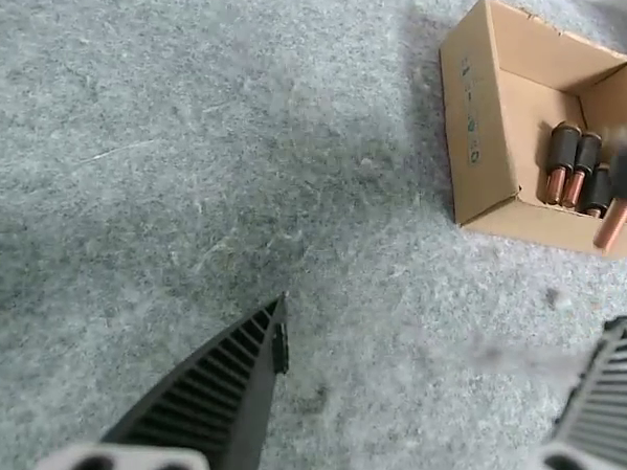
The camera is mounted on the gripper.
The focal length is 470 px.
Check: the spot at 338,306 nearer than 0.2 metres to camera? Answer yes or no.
no
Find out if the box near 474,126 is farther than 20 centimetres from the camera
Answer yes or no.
yes
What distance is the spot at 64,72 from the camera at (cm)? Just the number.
24.0
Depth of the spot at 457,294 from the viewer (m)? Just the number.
0.287
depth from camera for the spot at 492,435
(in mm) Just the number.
262
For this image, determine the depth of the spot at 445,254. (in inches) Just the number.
11.6
